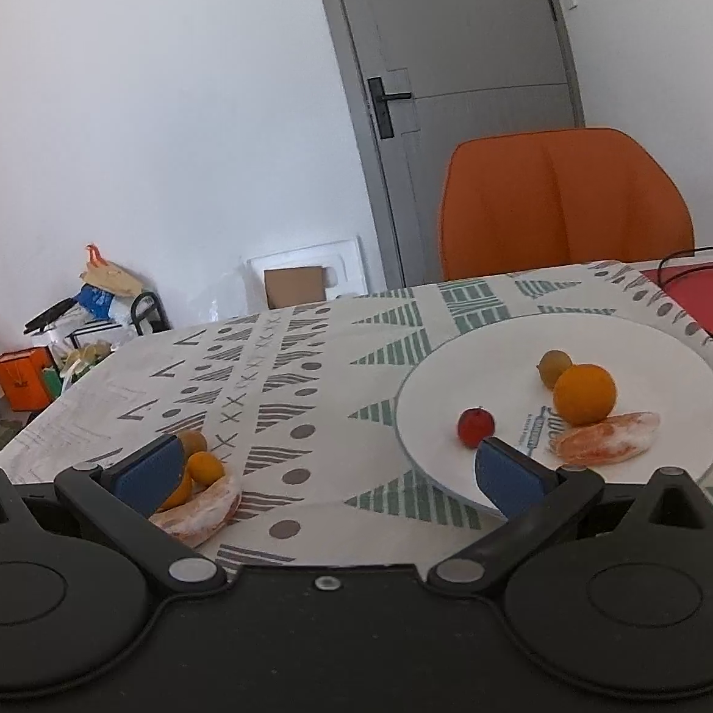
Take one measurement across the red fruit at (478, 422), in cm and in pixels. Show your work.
True size ≈ 2.5 cm
Edge pixels: (458, 439), (490, 413)
Size in pixels = √((490 - 458)² + (439 - 413)²) = 41 px
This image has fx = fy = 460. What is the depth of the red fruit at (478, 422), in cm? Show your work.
Depth = focal length × true size / size in pixels = 460 × 2.5 / 41 = 28.0 cm
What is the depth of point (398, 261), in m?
1.74
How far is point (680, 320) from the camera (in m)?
0.30
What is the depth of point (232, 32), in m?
1.45
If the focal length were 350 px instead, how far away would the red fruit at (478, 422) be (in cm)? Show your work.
Depth = focal length × true size / size in pixels = 350 × 2.5 / 41 = 21.3 cm
